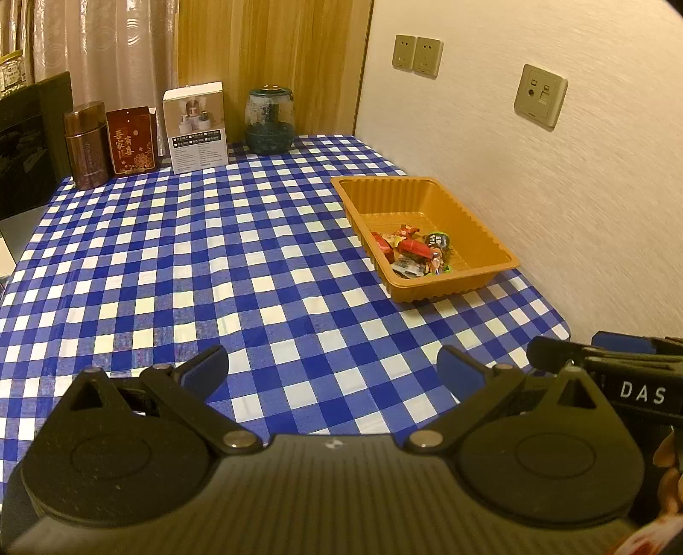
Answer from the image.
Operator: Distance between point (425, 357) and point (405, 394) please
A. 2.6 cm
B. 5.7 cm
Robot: B
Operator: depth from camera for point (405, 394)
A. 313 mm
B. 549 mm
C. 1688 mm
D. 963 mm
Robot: A
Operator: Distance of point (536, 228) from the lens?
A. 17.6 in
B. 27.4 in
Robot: A
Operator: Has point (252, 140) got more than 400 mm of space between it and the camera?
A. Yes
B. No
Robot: A
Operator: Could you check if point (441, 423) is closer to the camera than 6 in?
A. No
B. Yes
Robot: B
